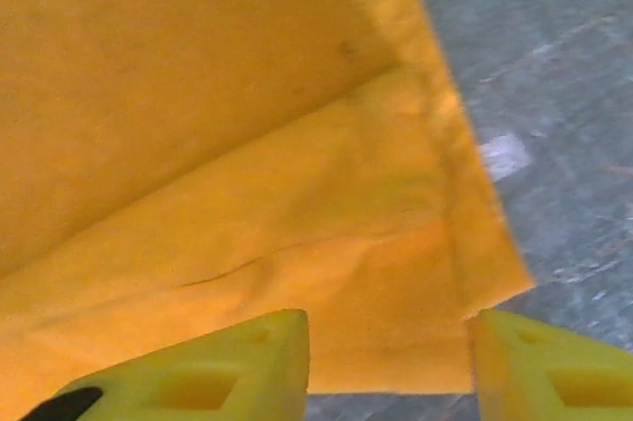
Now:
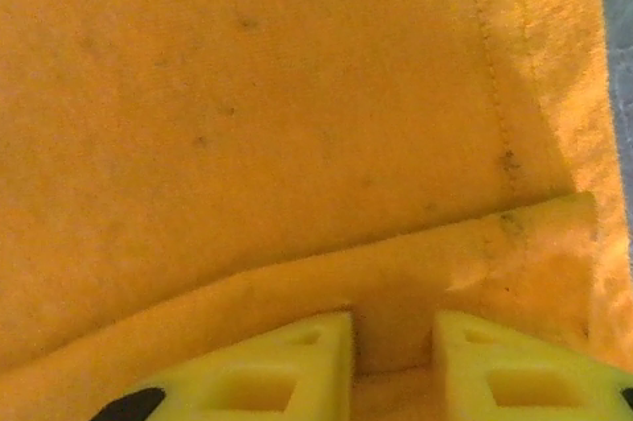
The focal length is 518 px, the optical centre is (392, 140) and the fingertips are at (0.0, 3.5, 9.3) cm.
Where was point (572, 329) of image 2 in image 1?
[425, 171]
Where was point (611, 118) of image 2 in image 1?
[420, 3]
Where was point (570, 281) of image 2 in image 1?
[413, 134]
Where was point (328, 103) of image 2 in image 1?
[206, 29]
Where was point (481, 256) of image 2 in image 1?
[343, 129]
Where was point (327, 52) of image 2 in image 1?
out of view
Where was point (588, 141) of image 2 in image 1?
[405, 24]
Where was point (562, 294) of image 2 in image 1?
[410, 146]
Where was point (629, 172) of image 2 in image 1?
[452, 41]
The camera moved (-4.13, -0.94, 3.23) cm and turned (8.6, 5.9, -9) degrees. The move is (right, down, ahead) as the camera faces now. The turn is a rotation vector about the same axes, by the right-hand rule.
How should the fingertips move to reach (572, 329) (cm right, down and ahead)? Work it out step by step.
Same point in image 1: (425, 171)
Lens distortion: small
With the camera's turn undone = (425, 171) rotated by (-8.6, -5.9, 9) degrees = (360, 251)
Parallax in x = 360 - 572 = -212 px
Pixels from centre = 360 - 392 = -32 px
Depth = (focal length * move right - pixels from centre * move ahead) / parallax = (518 * (-4.13) - (-32) * 3.23) / (-212) = (-2139.34 - (-103.36)) / (-212) = -2035.98 / (-212) = 9.6 cm
Right of the camera = (x - centre x) * depth / focal length = (572 - 392) * 9.6 / 518 = 3.3 cm
Down from the camera = (y - centre y) * depth / focal length = (329 - 140) * 9.6 / 518 = 3.5 cm
Offset = (right, down, depth) - fingertips = (3.3, 3.5, 9.6) - (0.0, 3.5, 9.3) = (3.3, 0.0, 0.3) cm
Between the fingers? maybe
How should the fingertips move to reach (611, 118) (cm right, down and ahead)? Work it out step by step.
Same point in image 1: (420, 3)
Lens distortion: small
With the camera's turn undone = (420, 3) rotated by (-8.6, -5.9, 9) degrees = (381, 85)
Parallax in x = 381 - 611 = -230 px
Pixels from centre = 381 - 392 = -11 px
Depth = (focal length * move right - pixels from centre * move ahead) / parallax = (518 * (-4.13) - (-11) * 3.23) / (-230) = (-2139.34 - (-35.53)) / (-230) = -2103.81 / (-230) = 9.1 cm
Right of the camera = (x - centre x) * depth / focal length = (611 - 392) * 9.1 / 518 = 3.8 cm
Down from the camera = (y - centre y) * depth / focal length = (118 - 140) * 9.1 / 518 = -0.4 cm
Offset = (right, down, depth) - fingertips = (3.8, -0.4, 9.1) - (0.0, 3.5, 9.3) = (3.8, -3.9, -0.2) cm
Between the fingers? no
